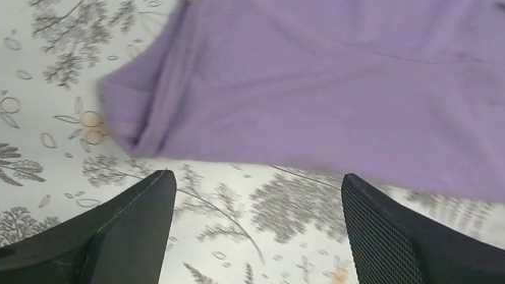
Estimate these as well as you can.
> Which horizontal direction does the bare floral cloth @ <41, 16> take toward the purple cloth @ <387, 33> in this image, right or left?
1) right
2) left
1
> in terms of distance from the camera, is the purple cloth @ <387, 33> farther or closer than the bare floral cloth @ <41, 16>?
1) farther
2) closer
1
